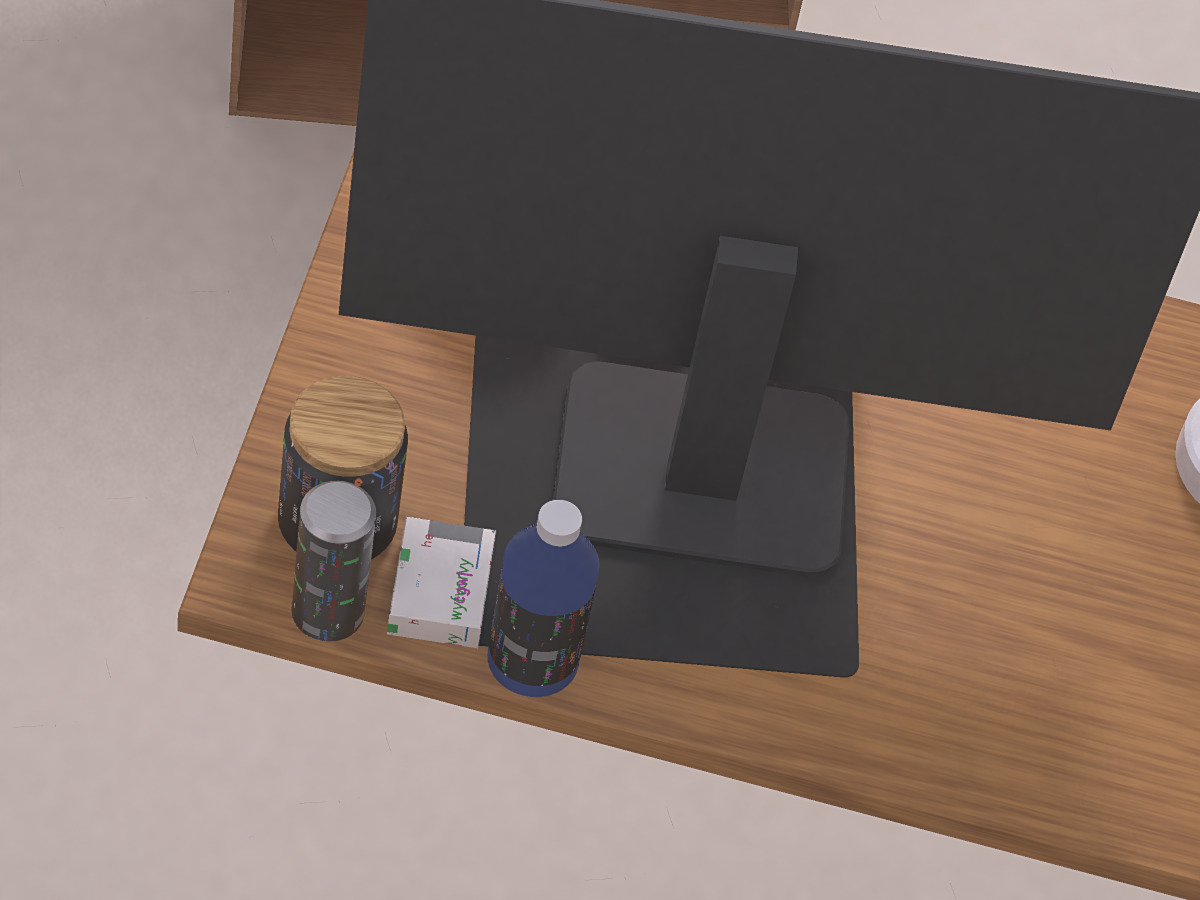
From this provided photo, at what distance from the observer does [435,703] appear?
332.6 centimetres

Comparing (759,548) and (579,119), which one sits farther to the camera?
(759,548)

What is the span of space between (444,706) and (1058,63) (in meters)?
1.17

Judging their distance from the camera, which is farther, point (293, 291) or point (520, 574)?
point (293, 291)

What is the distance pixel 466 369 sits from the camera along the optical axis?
2.62 meters

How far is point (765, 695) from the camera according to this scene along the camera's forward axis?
2474 millimetres

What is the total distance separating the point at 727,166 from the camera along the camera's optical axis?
2.30m

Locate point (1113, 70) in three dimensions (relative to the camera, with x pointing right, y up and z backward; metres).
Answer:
(0.599, 0.443, -3.955)

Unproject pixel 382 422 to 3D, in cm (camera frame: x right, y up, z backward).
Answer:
(-15.5, 2.0, -241.9)

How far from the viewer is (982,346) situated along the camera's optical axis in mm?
2430

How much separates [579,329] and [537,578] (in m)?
0.21

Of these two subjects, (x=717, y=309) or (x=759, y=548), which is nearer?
(x=717, y=309)

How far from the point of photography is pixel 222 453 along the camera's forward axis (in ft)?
11.40

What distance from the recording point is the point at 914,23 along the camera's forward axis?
396.1 cm

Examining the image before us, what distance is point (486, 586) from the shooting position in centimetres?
246.6

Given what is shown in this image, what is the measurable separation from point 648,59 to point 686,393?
32.6cm

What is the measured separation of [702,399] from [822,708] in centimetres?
24.2
